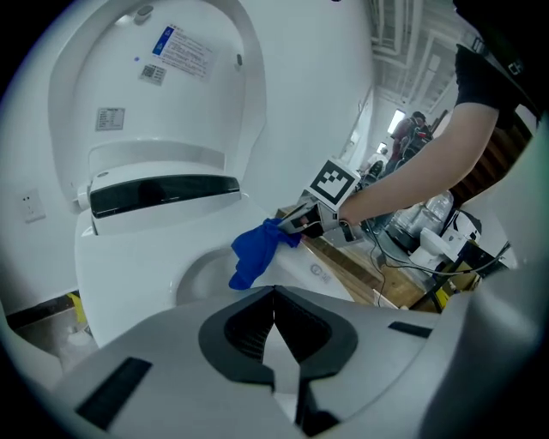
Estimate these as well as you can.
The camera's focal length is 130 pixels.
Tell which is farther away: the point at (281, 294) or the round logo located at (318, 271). The round logo located at (318, 271).
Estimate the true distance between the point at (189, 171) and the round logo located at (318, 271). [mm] About 346 mm.
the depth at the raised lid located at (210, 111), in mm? About 239 mm.
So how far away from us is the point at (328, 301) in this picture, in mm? About 73 mm.
